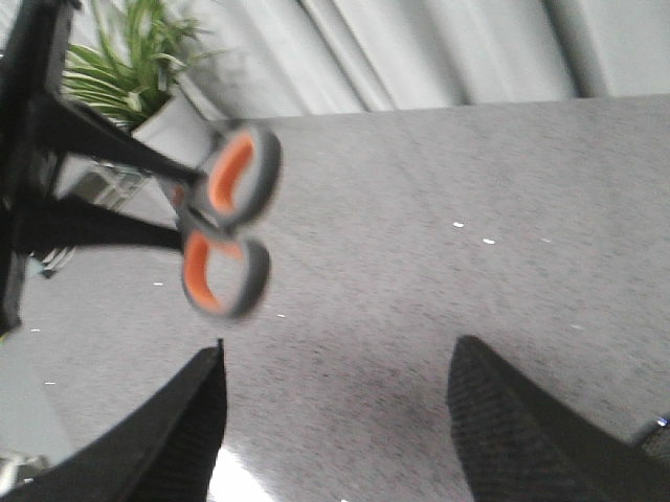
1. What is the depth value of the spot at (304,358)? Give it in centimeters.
51.1 cm.
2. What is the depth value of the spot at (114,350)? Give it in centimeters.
72.8 cm.
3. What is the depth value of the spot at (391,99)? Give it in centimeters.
77.4 cm.
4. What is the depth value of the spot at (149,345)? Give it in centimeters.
68.8 cm.
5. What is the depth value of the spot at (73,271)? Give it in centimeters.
104.9 cm.
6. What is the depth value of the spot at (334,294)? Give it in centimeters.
55.6 cm.
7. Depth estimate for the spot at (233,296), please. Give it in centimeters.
19.8 cm.
